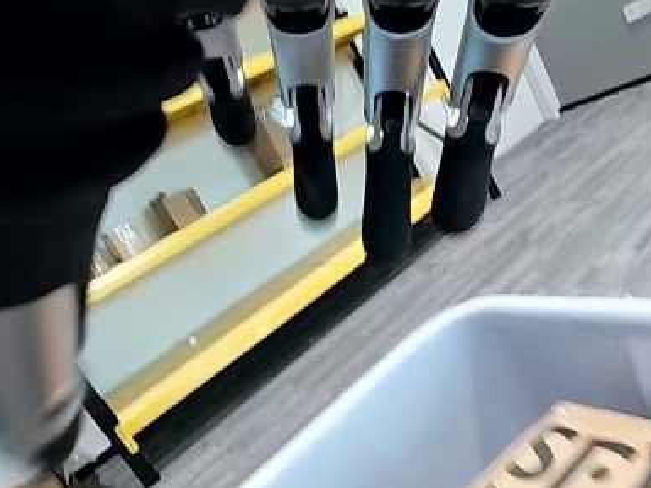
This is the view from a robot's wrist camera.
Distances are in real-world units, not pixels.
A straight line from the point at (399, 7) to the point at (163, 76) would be 7.7 cm long.
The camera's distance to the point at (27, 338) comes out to 9.9 cm.
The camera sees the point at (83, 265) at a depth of 9.7 cm.
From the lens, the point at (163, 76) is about 6.1 cm away.
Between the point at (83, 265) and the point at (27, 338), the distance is 1.7 cm.
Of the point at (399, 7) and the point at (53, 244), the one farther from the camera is the point at (399, 7).
